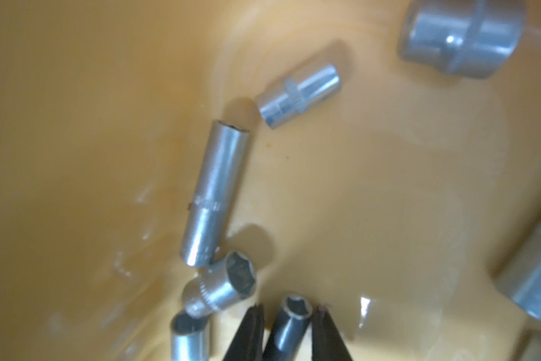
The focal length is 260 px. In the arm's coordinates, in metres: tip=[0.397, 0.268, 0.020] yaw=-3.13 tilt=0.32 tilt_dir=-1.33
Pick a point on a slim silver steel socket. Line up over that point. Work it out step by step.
Slim silver steel socket: pixel (286, 339)
Where the gripper would land: (287, 320)
Gap right in the picture ≈ 0.000 m
Gap up in the picture ≈ -0.003 m
Picture right, in the arm's axes = (cos(yaw), sin(yaw)) = (cos(-3.13), sin(-3.13)) = (-1.000, -0.012)
Picture up, in the arm's axes = (-sin(yaw), cos(yaw)) = (0.012, -1.000)
Move = gap right * picture right + gap up * picture up = 0.000 * (-1.000, -0.012) + (-0.003) * (0.012, -1.000) = (0.000, 0.003) m
Goal = tip + move = (0.397, 0.268) + (0.000, 0.003) = (0.397, 0.271) m
Distance to move = sqrt(0.000^2 + 0.003^2) = 0.003 m
Lined up to begin with (within 0.02 m)? 0.003 < 0.02, so yes
